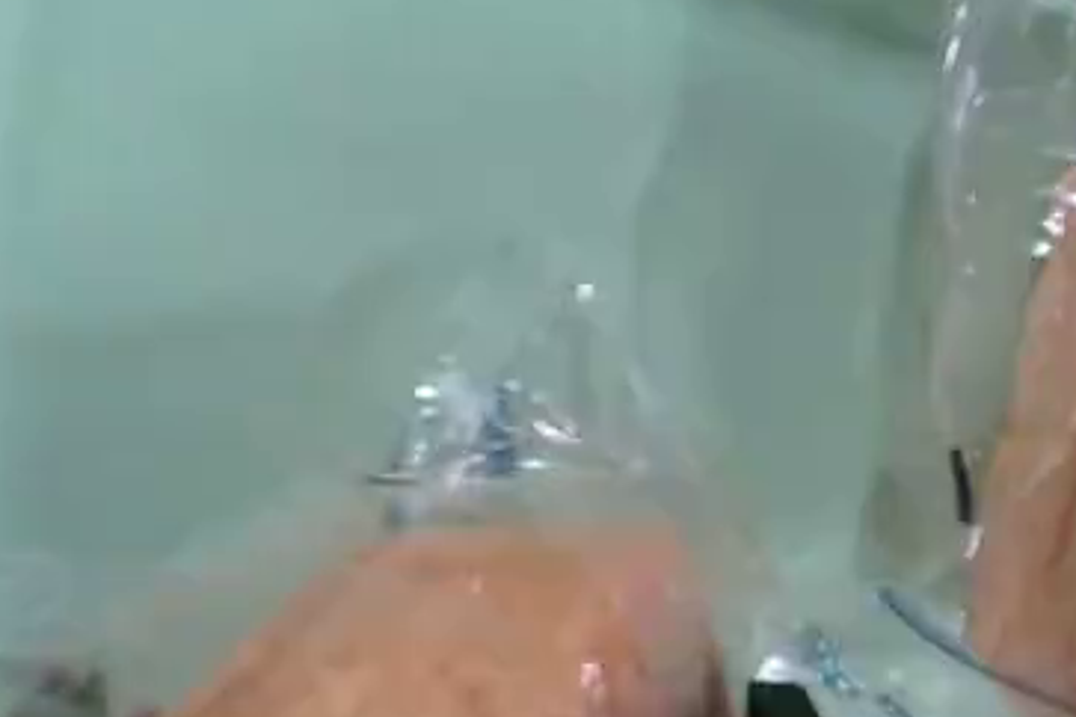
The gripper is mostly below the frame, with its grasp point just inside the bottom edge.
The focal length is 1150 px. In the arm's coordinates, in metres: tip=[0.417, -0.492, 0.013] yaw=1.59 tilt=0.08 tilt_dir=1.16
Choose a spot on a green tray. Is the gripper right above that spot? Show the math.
Green tray: at (220, 4)
Where the gripper would land: (430, 697)
Offset right in the picture ≈ -0.026 m
Offset up in the picture ≈ 0.094 m
Picture right, in the arm's axes = (cos(yaw), sin(yaw)) = (cos(1.59), sin(1.59)) = (-0.019, 1.000)
Picture up, in the arm's axes = (-sin(yaw), cos(yaw)) = (-1.000, -0.019)
Move = offset right × picture right + offset up × picture up = -0.026 × (-0.019, 1.000) + 0.094 × (-1.000, -0.019) = (-0.094, -0.028) m
Target = tip + move = (0.417, -0.492) + (-0.094, -0.028) = (0.323, -0.520) m
Length of the move = √((-0.094)² + (-0.028)²) = 0.098 m
Lined up (within 0.02 m)? 0.098 ≥ 0.02, so no
